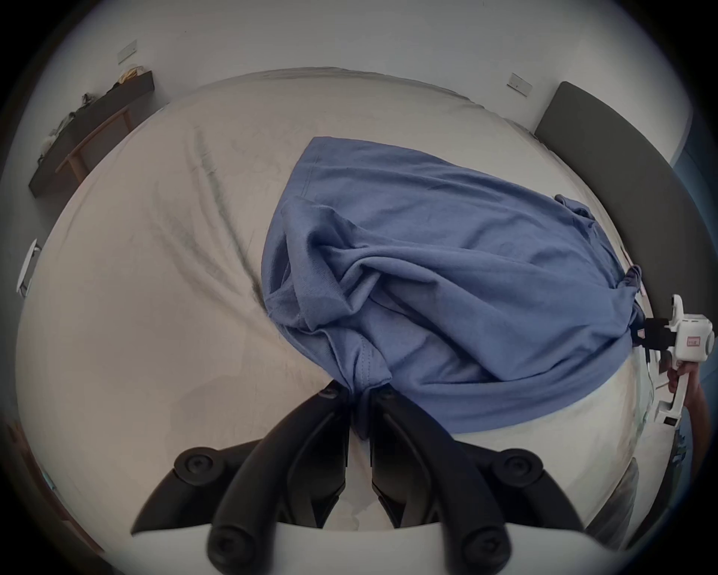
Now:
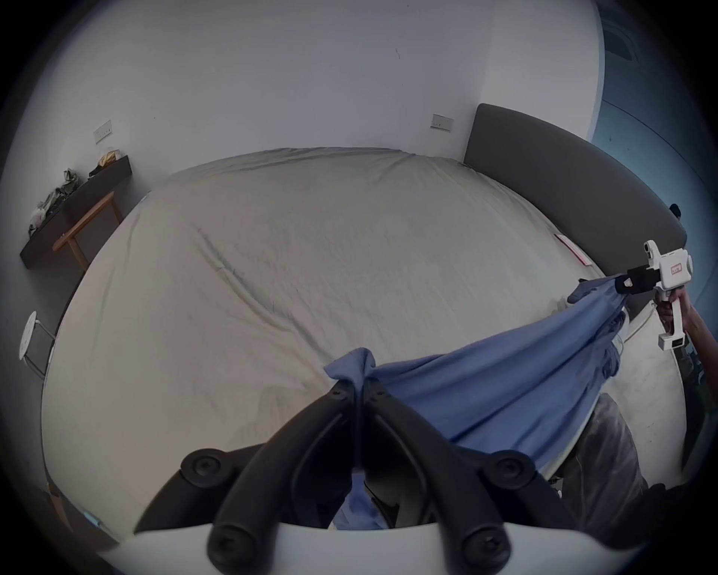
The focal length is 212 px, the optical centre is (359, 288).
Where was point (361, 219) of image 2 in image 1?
[427, 138]
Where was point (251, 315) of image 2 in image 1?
[208, 242]
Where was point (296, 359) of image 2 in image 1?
[263, 356]
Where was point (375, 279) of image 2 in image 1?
[450, 221]
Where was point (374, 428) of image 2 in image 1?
on the gripper
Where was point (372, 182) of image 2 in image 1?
[440, 111]
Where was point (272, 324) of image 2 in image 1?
[236, 265]
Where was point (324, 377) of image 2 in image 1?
hidden
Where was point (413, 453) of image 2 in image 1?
on the gripper
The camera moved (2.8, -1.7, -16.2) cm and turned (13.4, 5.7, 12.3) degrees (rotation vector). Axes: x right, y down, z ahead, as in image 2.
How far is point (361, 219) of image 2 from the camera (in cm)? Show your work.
In image 1: (427, 138)
Lens distortion: too large to triangulate
Depth: about 49.2 cm
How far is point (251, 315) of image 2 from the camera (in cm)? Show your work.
In image 1: (208, 242)
Lens distortion: too large to triangulate
Depth: about 28.5 cm
